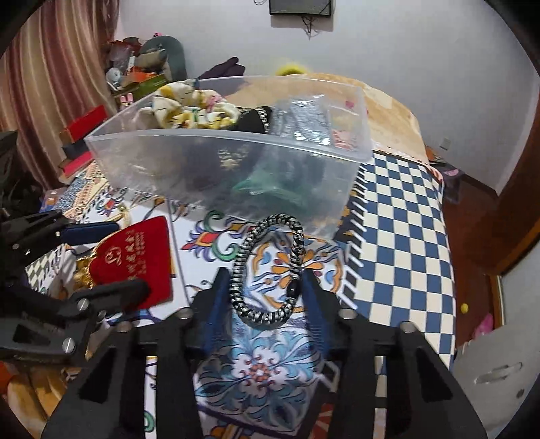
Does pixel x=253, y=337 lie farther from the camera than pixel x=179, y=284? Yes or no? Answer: No.
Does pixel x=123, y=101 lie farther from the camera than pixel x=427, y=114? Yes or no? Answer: No.
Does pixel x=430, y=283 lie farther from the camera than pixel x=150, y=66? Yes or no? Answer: No.
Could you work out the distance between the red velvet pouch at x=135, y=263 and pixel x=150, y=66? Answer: 189 centimeters.
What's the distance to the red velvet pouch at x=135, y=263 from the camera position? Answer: 13 centimeters.
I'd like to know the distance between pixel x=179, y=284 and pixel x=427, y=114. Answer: 176 centimeters.
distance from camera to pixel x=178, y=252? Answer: 14 centimeters.
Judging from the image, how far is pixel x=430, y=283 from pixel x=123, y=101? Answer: 130 centimeters.
